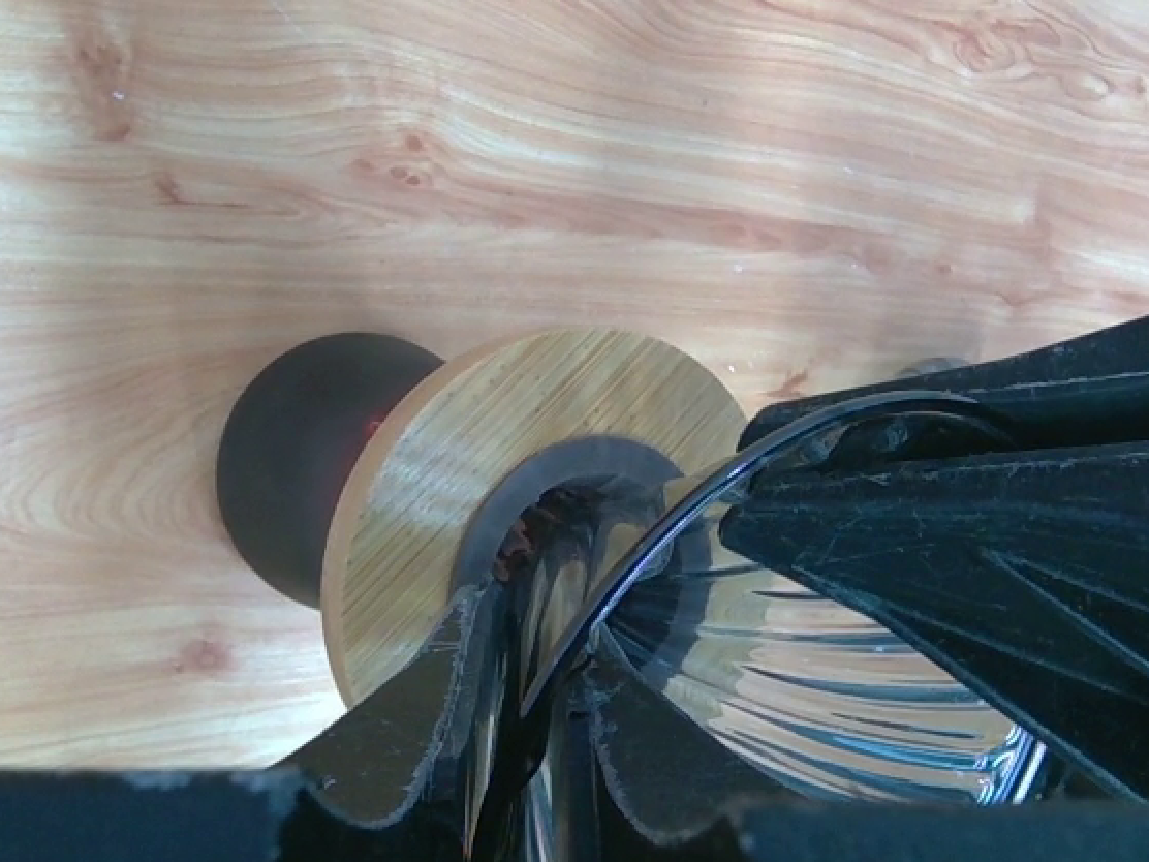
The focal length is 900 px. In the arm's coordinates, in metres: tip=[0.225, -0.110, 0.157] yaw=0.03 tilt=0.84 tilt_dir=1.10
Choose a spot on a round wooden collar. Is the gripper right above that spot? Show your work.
Round wooden collar: pixel (550, 387)
Spot straight below the gripper: (456, 567)
Offset right in the image ~ 0.017 m
Offset up in the image ~ 0.034 m
Image right, in the arm's axes = (cos(yaw), sin(yaw)) = (cos(0.03), sin(0.03)) = (1.000, 0.030)
Image up, in the arm's axes = (-sin(yaw), cos(yaw)) = (-0.030, 1.000)
Move = offset right * image right + offset up * image up = 0.017 * (1.000, 0.030) + 0.034 * (-0.030, 1.000) = (0.016, 0.035) m
New position = tip + move = (0.225, -0.110) + (0.016, 0.035) = (0.241, -0.075) m
Distance to move = sqrt(0.016**2 + 0.035**2) = 0.038 m
Lined up (within 0.02 m)? 0.038 >= 0.02, so no
